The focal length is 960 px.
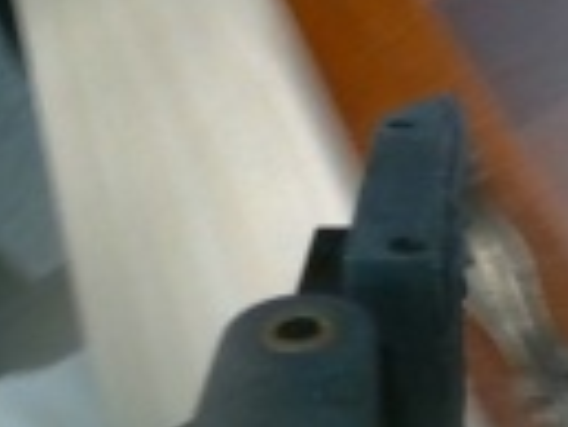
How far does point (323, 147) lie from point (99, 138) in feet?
0.24

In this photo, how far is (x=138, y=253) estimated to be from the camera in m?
0.25

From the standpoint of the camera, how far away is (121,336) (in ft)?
0.81

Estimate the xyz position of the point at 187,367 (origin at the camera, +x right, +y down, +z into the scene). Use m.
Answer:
(-0.021, 0.035, 0.231)

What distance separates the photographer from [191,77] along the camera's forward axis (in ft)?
0.89

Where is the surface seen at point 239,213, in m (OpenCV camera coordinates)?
(-0.010, 0.000, 0.241)

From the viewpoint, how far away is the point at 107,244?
0.857ft

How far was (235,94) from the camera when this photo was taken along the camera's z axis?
0.26 meters

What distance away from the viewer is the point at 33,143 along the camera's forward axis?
4.807 ft

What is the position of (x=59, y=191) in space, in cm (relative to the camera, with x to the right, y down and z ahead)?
(-6.0, -0.7, 28.0)

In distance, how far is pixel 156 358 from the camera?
23.7 cm

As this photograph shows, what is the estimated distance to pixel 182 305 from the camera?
9.40 inches

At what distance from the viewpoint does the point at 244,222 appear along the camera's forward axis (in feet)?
0.79
